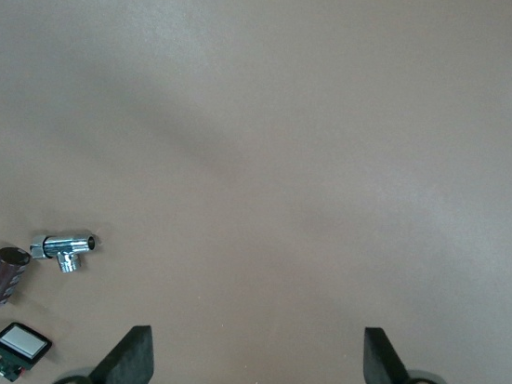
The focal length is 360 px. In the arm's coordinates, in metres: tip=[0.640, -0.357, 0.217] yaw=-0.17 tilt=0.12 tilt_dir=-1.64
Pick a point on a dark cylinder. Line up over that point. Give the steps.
Dark cylinder: pixel (5, 276)
Spot straight below the gripper: (268, 227)
Offset right in the picture ≈ -0.274 m
Offset up in the picture ≈ -0.042 m
Picture right, in the arm's axes = (cos(yaw), sin(yaw)) = (cos(-0.17), sin(-0.17)) = (0.986, -0.169)
Picture up, in the arm's axes = (-sin(yaw), cos(yaw)) = (0.169, 0.986)
Move = offset right · picture right + offset up · picture up = -0.274 · (0.986, -0.169) + (-0.042) · (0.169, 0.986) = (-0.277, 0.005) m
Goal = tip + move = (0.640, -0.357) + (-0.277, 0.005) = (0.363, -0.352) m
Distance to move = √((-0.277)² + 0.005²) = 0.277 m
Already lined up (within 0.02 m)? 0.277 ≥ 0.02, so no
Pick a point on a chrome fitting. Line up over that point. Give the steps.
Chrome fitting: pixel (65, 249)
Spot straight below the gripper: (268, 227)
Offset right in the picture ≈ -0.208 m
Offset up in the picture ≈ -0.014 m
Picture right, in the arm's axes = (cos(yaw), sin(yaw)) = (cos(-0.17), sin(-0.17)) = (0.986, -0.169)
Picture up, in the arm's axes = (-sin(yaw), cos(yaw)) = (0.169, 0.986)
Move = offset right · picture right + offset up · picture up = -0.208 · (0.986, -0.169) + (-0.014) · (0.169, 0.986) = (-0.207, 0.021) m
Goal = tip + move = (0.640, -0.357) + (-0.207, 0.021) = (0.433, -0.336) m
Distance to move = √((-0.207)² + 0.021²) = 0.208 m
Already lined up (within 0.02 m)? 0.208 ≥ 0.02, so no
